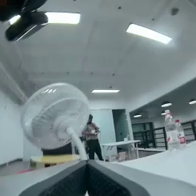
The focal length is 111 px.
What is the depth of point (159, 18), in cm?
218.5
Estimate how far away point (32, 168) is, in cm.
315.1
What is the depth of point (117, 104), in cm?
548.4
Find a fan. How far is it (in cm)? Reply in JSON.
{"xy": [55, 112], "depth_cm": 19.5}
